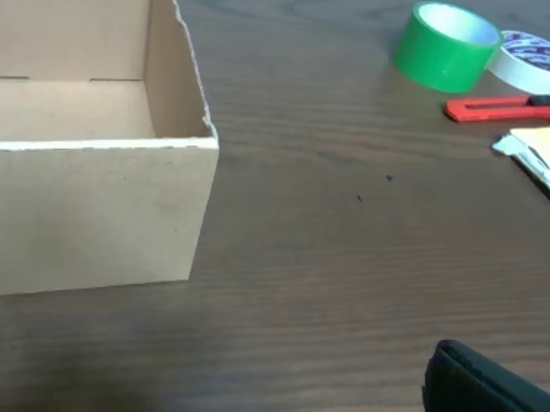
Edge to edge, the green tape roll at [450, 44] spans 3.1 inches.
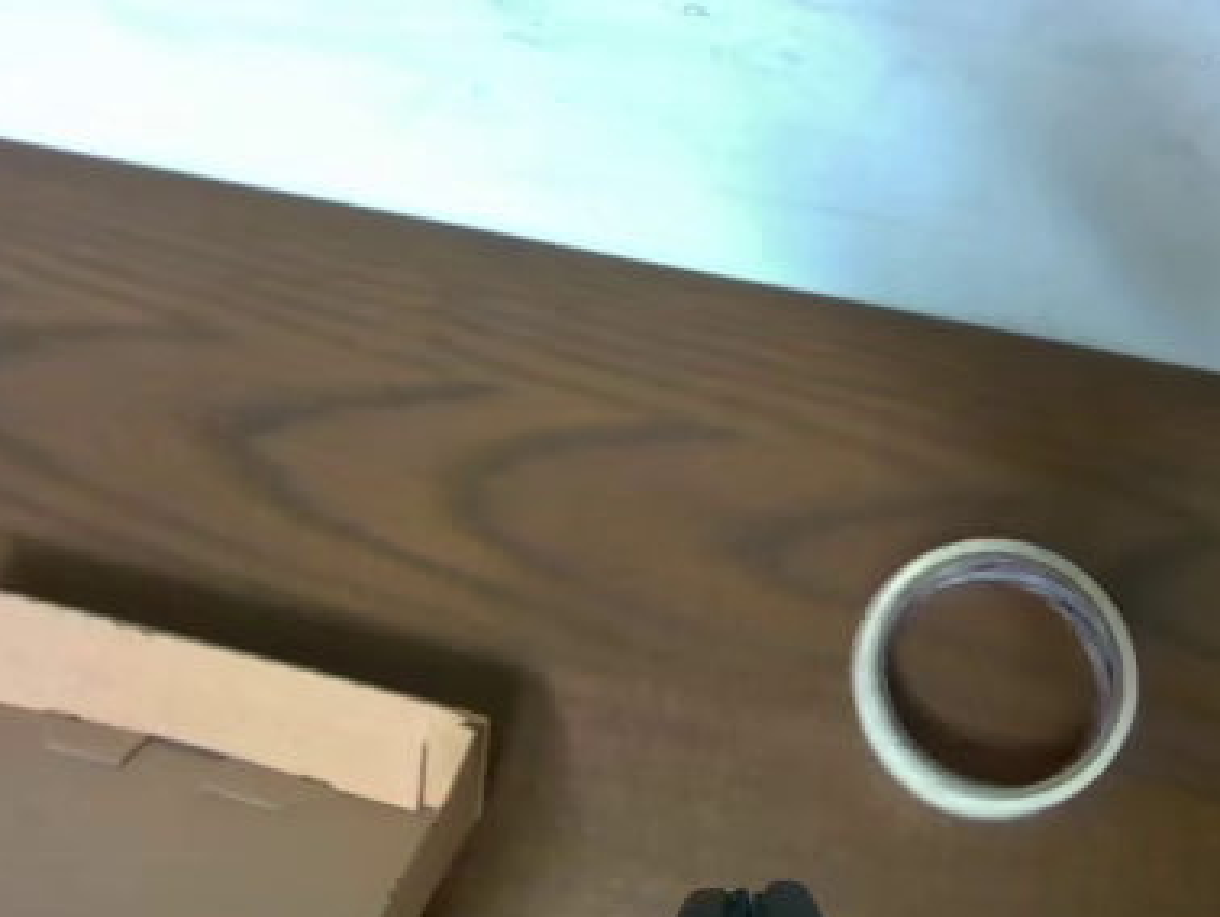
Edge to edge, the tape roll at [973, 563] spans 3.9 inches.
